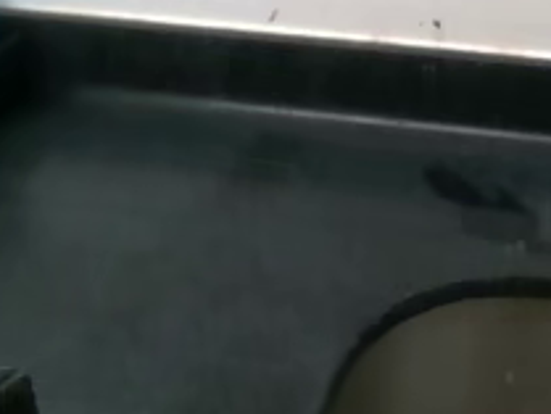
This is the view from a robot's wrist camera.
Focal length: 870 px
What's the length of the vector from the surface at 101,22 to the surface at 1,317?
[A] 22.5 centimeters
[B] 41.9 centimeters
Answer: [A]
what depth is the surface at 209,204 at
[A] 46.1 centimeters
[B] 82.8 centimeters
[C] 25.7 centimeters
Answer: [A]
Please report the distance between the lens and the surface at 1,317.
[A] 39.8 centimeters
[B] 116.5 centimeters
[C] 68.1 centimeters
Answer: [A]
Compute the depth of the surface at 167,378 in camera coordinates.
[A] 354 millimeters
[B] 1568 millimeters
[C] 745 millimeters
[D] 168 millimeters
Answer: [A]
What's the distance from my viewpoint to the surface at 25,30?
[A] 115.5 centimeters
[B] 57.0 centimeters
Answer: [B]
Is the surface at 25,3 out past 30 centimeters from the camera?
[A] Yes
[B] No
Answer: [A]
